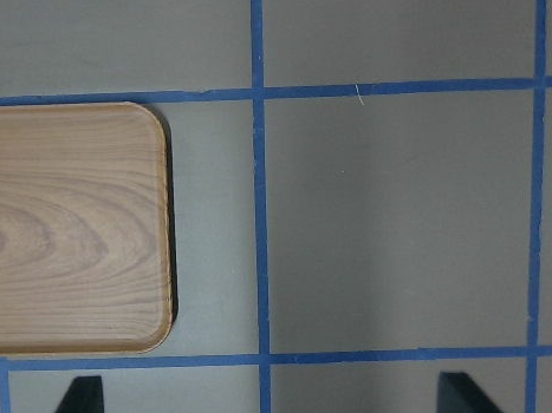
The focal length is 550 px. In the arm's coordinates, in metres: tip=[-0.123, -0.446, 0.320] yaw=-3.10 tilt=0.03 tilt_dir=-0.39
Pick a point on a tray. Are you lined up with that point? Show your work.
Tray: pixel (6, 228)
Going straight down, the gripper lands at: (247, 220)
Error right in the image ≈ -0.217 m
Error up in the image ≈ -0.004 m
Image right, in the arm's axes = (cos(yaw), sin(yaw)) = (cos(-3.10), sin(-3.10)) = (-0.999, -0.042)
Image up, in the arm's axes = (-sin(yaw), cos(yaw)) = (0.042, -0.999)
Move = error right × image right + error up × image up = -0.217 × (-0.999, -0.042) + (-0.004) × (0.042, -0.999) = (0.217, 0.013) m
Goal = tip + move = (-0.123, -0.446) + (0.217, 0.013) = (0.094, -0.433) m
Distance to move = √(0.217² + 0.013²) = 0.217 m
Lined up (within 0.02 m)? 0.217 ≥ 0.02, so no
